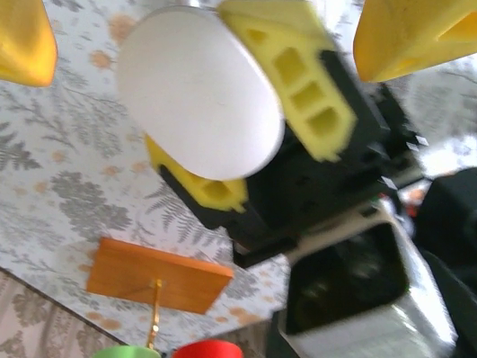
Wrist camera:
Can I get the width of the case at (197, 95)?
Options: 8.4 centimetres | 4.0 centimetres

4.0 centimetres

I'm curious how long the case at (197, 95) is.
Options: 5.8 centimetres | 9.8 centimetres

5.8 centimetres

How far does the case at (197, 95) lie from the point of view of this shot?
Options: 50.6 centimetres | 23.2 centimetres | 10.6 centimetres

10.6 centimetres

